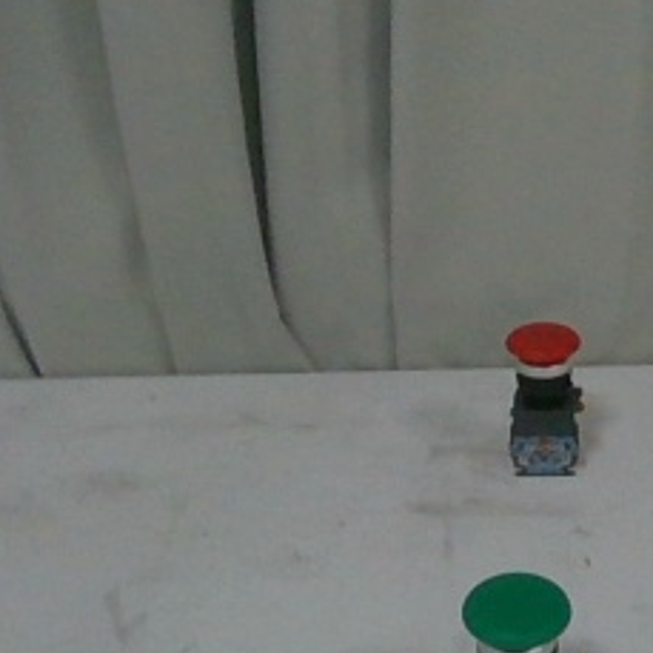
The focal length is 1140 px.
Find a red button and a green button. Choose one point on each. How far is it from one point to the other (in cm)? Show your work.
Red button: pixel (537, 346), depth ≈ 57.3 cm
Green button: pixel (517, 611), depth ≈ 39.6 cm
Difference in the image plane ≈ 10.6 cm
Depth difference = 57.3 - 39.6 = 17.7 cm
Straight-line distance = sqrt(difference in the image plane^2 + depth difference^2) = sqrt(10.6^2 + 17.7^2) = 20.6 cm
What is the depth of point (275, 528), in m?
0.569
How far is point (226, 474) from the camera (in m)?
0.614
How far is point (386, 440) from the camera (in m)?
0.638
